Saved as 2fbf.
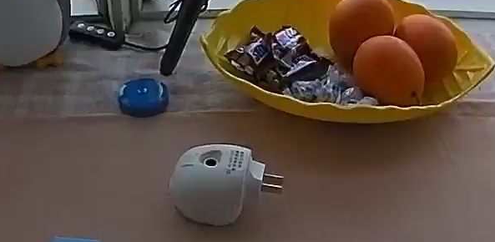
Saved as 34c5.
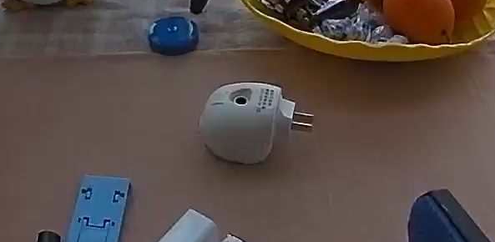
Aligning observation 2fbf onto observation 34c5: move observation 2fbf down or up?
Up

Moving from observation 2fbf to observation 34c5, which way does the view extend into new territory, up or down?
Down

